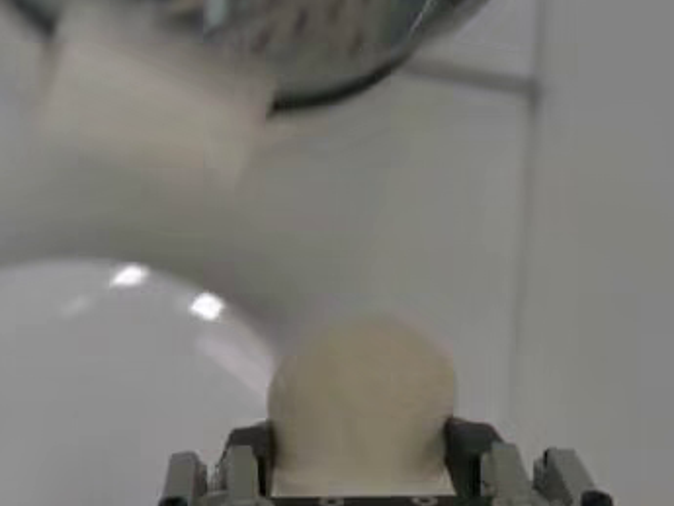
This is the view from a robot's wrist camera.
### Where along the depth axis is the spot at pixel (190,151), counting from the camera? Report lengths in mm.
263 mm, roughly.

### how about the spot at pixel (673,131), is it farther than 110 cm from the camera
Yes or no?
No

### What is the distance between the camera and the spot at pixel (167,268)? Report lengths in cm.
Roughly 44.0 cm from the viewpoint.

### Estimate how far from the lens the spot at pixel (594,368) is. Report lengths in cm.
Roughly 49.9 cm from the viewpoint.

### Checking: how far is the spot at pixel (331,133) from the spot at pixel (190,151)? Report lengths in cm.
It comes to 25.5 cm.

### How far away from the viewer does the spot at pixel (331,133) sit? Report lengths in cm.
About 50.7 cm.

